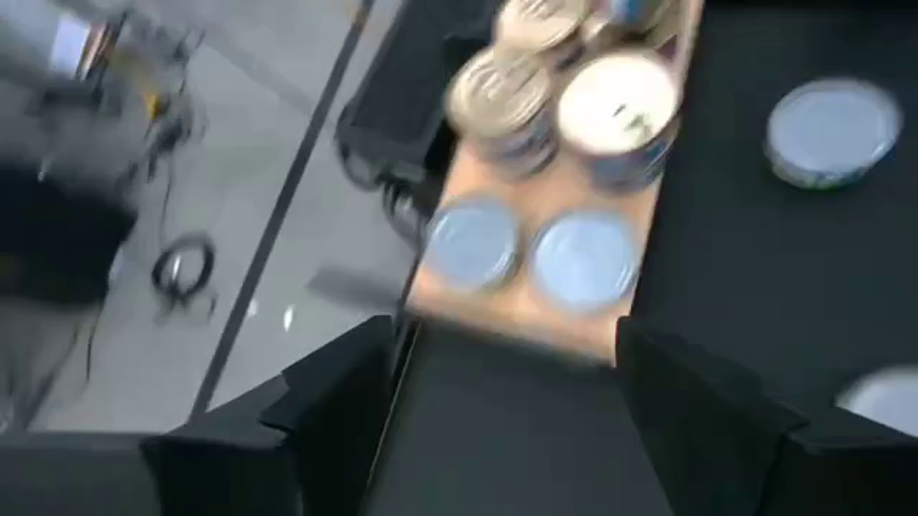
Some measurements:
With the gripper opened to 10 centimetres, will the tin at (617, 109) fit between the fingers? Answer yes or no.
Yes

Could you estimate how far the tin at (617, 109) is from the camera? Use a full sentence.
From the viewpoint of this photo, the tin at (617, 109) is 333 millimetres away.

